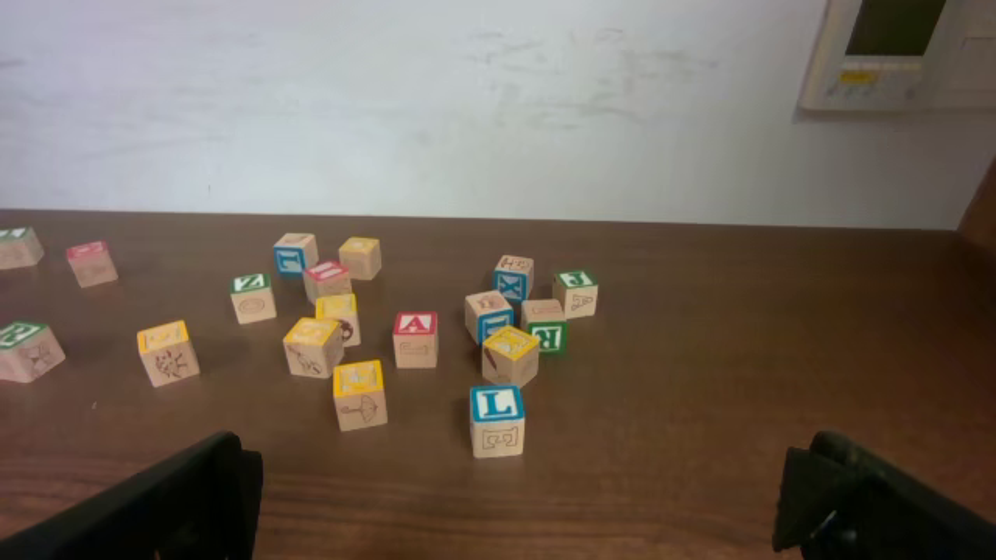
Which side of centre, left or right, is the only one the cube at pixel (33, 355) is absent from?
Right
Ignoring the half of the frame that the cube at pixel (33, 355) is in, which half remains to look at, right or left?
Right
